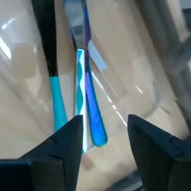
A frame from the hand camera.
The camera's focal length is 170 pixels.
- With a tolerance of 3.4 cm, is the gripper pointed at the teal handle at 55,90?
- Nope.
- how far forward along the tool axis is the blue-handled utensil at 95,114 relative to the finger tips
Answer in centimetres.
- 8.4 cm.
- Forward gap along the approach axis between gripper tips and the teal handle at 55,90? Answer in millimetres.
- 75 mm.
